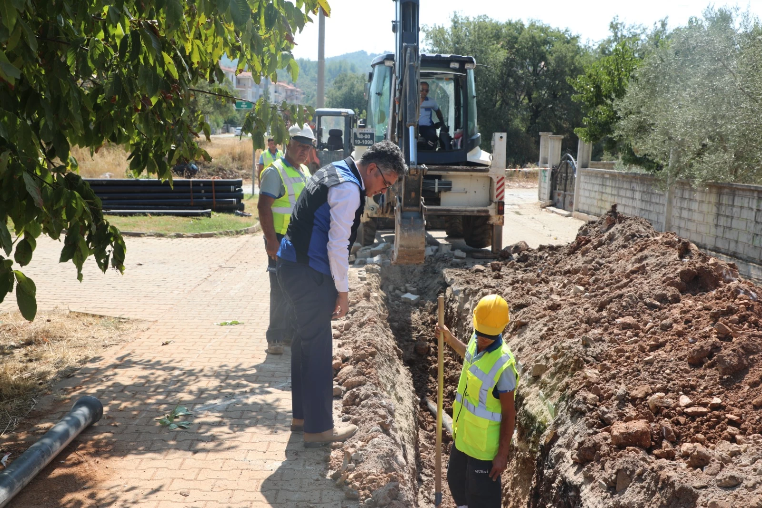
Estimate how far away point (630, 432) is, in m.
3.867
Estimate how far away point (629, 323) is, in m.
5.379
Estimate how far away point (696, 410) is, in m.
3.887
